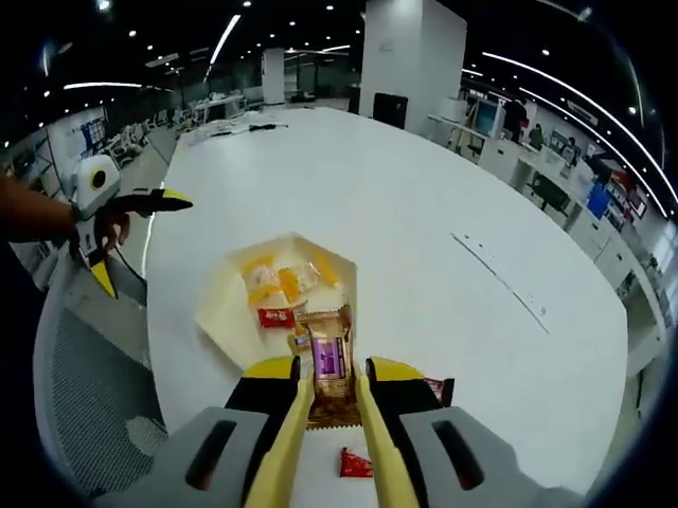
(1) Does the camera see the brown snack packet located at (x=329, y=360) from a shorter distance than the spot at pixel (x=314, y=78)? Write 1 for yes and 0 for no.
Solution: 1
(2) Do you think the spot at pixel (x=265, y=236) or the spot at pixel (x=378, y=164) is closer to the camera? Use a full sentence.
Solution: Between the spot at pixel (x=378, y=164) and the spot at pixel (x=265, y=236), the nearer to the camera turns out to be the spot at pixel (x=265, y=236).
(3) Is it the case that the spot at pixel (x=443, y=289) lies farther from the camera than the spot at pixel (x=403, y=245)? Write 1 for yes and 0 for no.
Solution: 0
(4) Please tell me the depth of the spot at pixel (x=179, y=212) as seen from the camera. No need to be exact. Use a full sentence.
Solution: The estimated depth of the spot at pixel (x=179, y=212) from the camera is 444 millimeters.
(5) Does the spot at pixel (x=427, y=109) fall at a range of less than 3000 millimeters from the camera? Write 1 for yes and 0 for no.
Solution: 1
